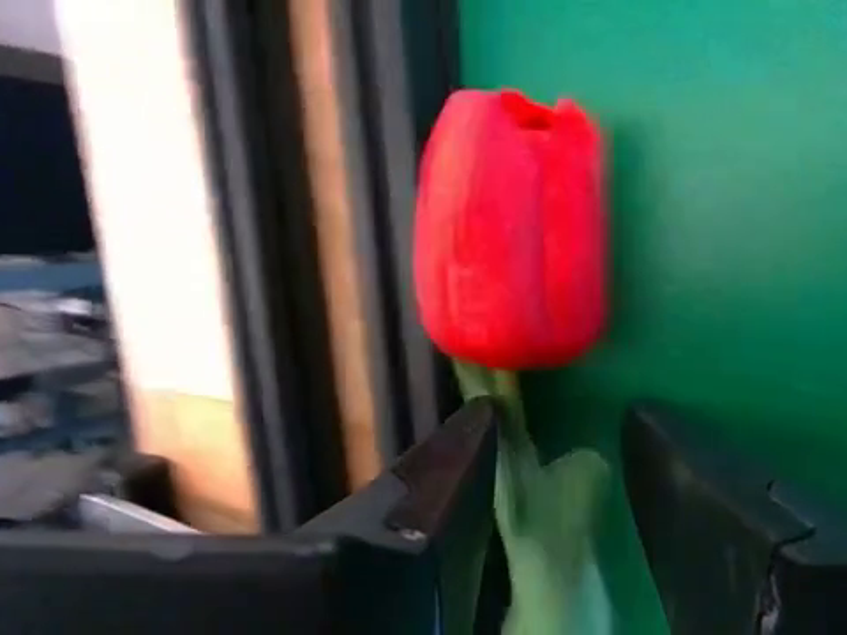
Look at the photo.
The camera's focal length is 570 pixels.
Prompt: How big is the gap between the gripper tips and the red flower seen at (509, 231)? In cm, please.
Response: Something like 3.8 cm.

